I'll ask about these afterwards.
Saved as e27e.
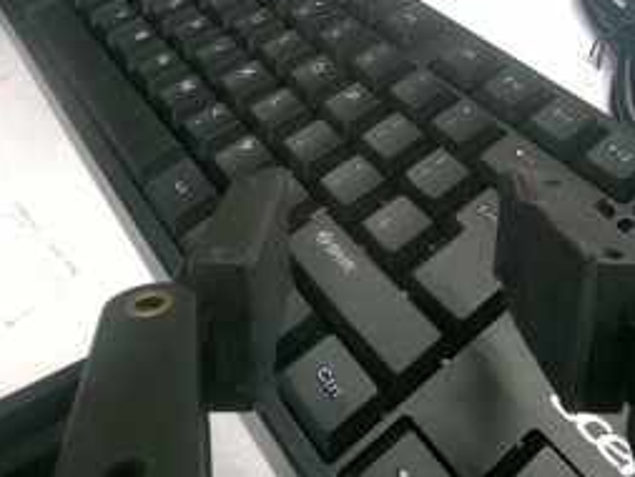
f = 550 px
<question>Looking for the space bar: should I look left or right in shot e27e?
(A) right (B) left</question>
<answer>B</answer>
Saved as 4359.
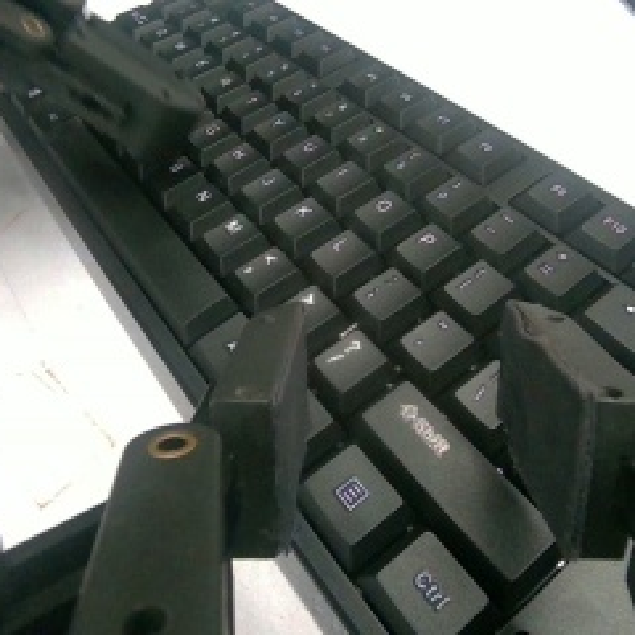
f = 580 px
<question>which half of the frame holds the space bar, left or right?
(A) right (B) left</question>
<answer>B</answer>
